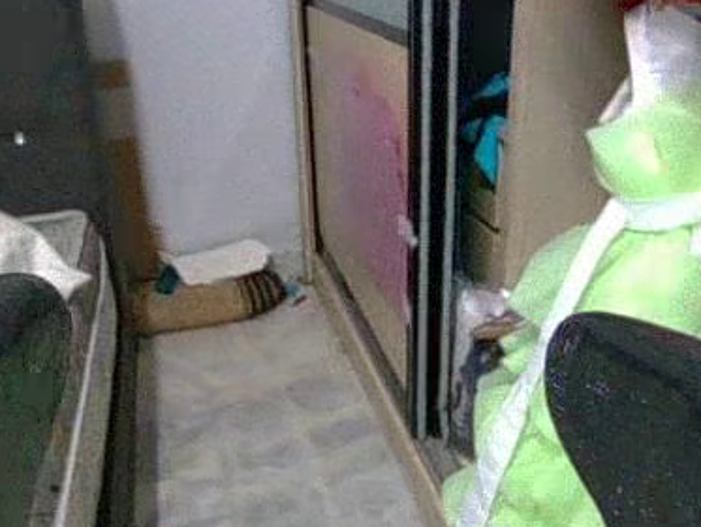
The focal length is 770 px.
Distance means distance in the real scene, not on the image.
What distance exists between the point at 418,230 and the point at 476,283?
4.35 inches

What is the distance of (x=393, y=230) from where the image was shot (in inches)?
46.04

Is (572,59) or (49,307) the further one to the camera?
(572,59)

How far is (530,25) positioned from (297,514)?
0.739 meters

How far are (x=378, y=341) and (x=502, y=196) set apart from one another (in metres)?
0.440

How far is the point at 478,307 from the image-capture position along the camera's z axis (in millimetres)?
1036

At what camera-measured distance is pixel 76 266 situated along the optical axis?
1072mm

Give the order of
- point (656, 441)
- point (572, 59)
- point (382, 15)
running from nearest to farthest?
point (656, 441) < point (572, 59) < point (382, 15)

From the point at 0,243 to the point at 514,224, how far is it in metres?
0.646

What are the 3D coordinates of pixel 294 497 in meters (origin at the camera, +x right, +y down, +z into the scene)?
(-0.087, 0.358, 1.162)

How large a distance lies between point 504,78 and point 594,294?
35.4cm

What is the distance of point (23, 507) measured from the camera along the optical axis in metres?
0.085

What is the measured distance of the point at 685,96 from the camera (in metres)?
0.695

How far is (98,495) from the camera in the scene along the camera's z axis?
0.922m

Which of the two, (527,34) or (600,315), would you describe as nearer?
(600,315)

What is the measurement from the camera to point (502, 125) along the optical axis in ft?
3.277

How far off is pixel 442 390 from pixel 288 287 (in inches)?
27.89

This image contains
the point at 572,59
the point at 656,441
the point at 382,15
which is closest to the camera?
the point at 656,441

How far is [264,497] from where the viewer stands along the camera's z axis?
116.1 centimetres

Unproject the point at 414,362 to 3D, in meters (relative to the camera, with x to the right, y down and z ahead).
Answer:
(0.092, 0.145, 1.137)

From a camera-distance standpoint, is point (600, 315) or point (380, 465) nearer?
point (600, 315)

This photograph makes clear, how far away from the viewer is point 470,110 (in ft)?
3.318

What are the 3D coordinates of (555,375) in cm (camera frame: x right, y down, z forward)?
(2.8, 1.5, 10.8)
